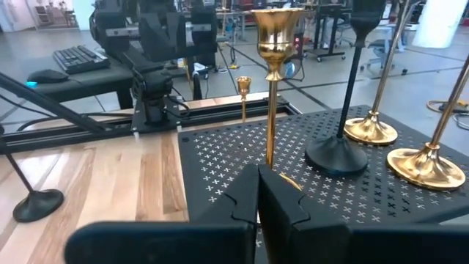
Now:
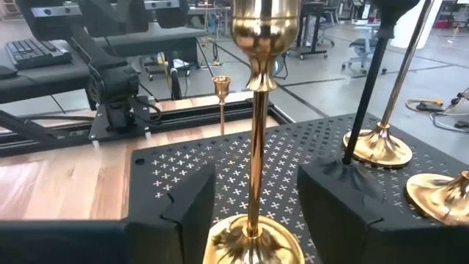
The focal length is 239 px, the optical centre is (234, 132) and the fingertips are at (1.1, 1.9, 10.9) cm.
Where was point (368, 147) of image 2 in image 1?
[363, 130]
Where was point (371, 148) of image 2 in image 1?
[366, 131]
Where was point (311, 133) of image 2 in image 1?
[317, 120]
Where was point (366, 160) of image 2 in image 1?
[361, 140]
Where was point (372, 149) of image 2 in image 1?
[366, 132]
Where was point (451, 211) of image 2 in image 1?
[421, 172]
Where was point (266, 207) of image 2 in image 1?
[279, 169]
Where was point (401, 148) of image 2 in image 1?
[388, 130]
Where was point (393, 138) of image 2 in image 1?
[383, 123]
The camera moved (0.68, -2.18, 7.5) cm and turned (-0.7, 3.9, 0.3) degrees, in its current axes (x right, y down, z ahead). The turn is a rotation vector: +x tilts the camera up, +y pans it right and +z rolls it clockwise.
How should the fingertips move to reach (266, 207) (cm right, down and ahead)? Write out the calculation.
In image 1: (279, 169)
Lens distortion: small
With the camera's turn undone = (279, 169) rotated by (0.7, -3.9, -0.3) degrees = (262, 165)
Shift in y = 165 - 207 = -42 px
Pixels from centre = 165 - 132 = 33 px
Depth = (focal length * move down - pixels from centre * move ahead) / shift = (239 * (-2.18) - 33 * 7.5) / (-42) = (-521.02 - 247.5) / (-42) = -768.52 / (-42) = 18.3 cm
Right of the camera = (x - centre x) * depth / focal length = (266 - 234) * 18.3 / 239 = 2.5 cm
Down from the camera = (y - centre y) * depth / focal length = (207 - 132) * 18.3 / 239 = 5.7 cm
Offset = (right, down, depth) - fingertips = (2.5, 5.7, 18.3) - (1.1, 1.9, 10.9) = (1.4, 3.8, 7.4) cm
Between the fingers? no
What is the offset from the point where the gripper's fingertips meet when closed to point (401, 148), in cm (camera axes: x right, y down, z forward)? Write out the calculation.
In image 1: (388, 130)
Lens distortion: small
With the camera's turn undone = (388, 130) rotated by (0.7, -3.9, -0.3) degrees = (366, 126)
Shift in x = 366 - 401 = -35 px
Pixels from centre = 366 - 234 = 132 px
Depth = (focal length * move right - pixels from centre * move ahead) / shift = (239 * 0.68 - 132 * 7.5) / (-35) = (162.52 - 990) / (-35) = -827.48 / (-35) = 23.6 cm
Right of the camera: about 16.7 cm
Down from the camera: about 1.6 cm
Offset = (right, down, depth) - fingertips = (16.7, 1.6, 23.6) - (1.1, 1.9, 10.9) = (15.6, -0.3, 12.7) cm
Between the fingers? no
